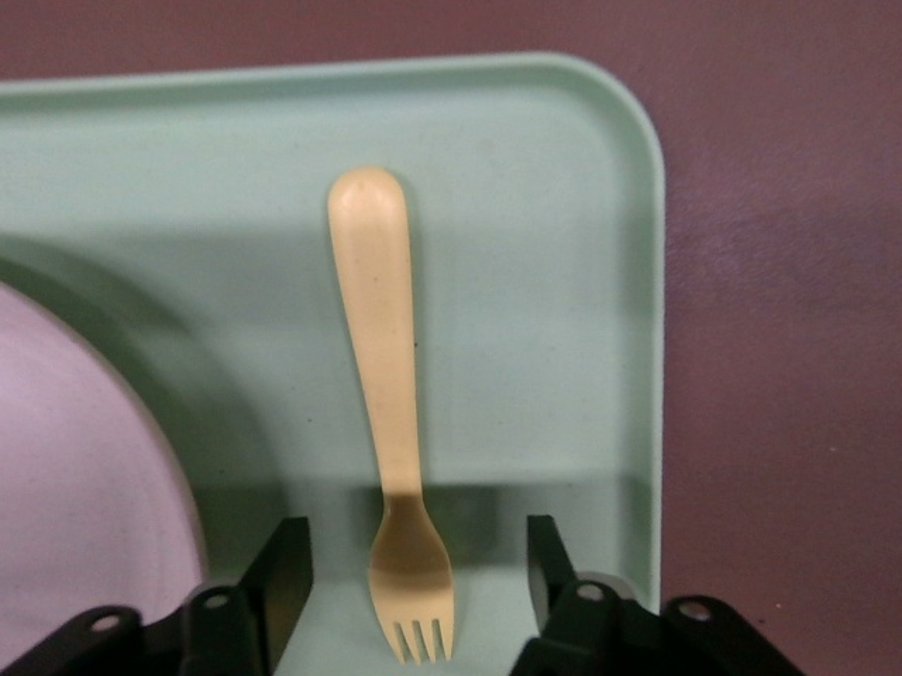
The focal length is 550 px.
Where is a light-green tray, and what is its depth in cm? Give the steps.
Position in the image: (564, 282)
Opposite edges: (113, 364), (661, 364)
Apparent size = 661 - 113 = 548 px
Physical size ≈ 16.4 cm
Distance from the camera = focal length · physical size / apparent size = 550 · 16.4 / 548 = 16.5 cm
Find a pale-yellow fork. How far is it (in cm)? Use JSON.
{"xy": [385, 380], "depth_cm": 15.7}
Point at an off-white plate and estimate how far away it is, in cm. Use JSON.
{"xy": [69, 479], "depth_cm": 16.8}
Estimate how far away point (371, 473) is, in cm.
16.9
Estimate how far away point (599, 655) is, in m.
0.087
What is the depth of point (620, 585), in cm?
15.9
